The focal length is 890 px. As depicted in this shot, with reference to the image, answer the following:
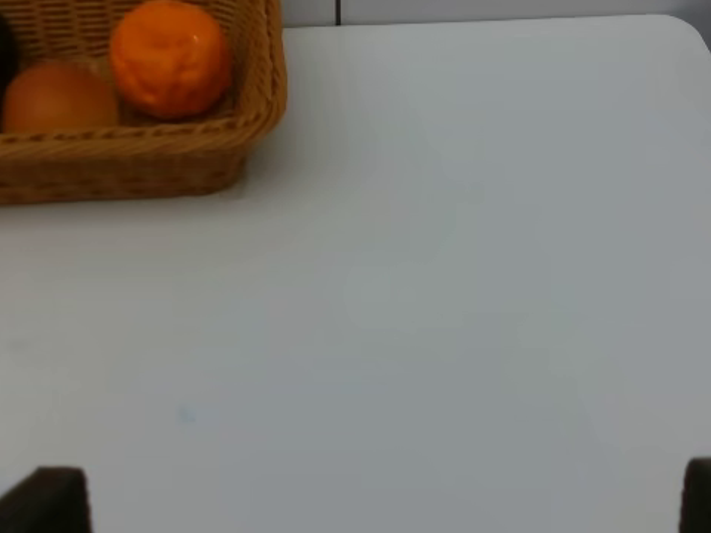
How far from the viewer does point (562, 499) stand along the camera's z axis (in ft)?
1.34

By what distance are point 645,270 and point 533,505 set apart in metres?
0.17

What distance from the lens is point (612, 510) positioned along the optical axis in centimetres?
40.4

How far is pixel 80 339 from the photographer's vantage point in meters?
0.47

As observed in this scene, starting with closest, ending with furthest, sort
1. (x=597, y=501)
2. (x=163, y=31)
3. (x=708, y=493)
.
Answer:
1. (x=708, y=493)
2. (x=597, y=501)
3. (x=163, y=31)

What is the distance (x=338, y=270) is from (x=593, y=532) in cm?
19.7

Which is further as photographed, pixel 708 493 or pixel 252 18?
pixel 252 18

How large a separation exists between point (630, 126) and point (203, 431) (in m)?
0.35

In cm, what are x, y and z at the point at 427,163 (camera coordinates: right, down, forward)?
(4.6, -6.6, 57.1)

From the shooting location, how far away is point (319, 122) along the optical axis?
60.0cm

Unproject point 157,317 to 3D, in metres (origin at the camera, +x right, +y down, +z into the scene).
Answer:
(-0.106, 0.027, 0.480)

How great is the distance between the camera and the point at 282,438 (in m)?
0.43

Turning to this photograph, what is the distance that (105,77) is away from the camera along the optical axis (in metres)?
0.59

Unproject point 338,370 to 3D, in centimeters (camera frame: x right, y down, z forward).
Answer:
(-0.9, 5.4, 45.6)

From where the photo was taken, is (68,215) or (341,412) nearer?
(341,412)

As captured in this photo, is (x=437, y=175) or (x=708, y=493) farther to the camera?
(x=437, y=175)

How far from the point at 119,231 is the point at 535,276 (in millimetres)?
242

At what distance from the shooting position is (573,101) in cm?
61.9

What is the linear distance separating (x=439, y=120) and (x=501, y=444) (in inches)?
10.04

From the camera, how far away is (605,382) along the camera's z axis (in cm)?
45.4

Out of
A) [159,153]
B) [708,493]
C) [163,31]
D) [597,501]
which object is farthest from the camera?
[163,31]

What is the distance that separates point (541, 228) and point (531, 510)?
18.6cm

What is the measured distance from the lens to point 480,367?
1.506 ft
